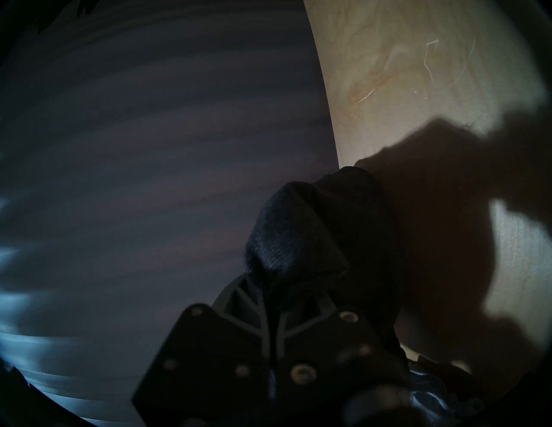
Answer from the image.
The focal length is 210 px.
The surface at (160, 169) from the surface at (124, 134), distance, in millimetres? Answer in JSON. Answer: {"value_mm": 176}
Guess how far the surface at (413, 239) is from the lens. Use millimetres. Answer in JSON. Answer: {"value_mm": 209}
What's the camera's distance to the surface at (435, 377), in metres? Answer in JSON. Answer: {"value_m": 0.170}
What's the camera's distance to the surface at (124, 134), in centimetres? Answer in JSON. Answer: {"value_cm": 66.1}
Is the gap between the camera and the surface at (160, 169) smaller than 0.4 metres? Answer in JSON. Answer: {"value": false}
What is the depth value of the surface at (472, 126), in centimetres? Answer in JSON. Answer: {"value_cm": 12.4}
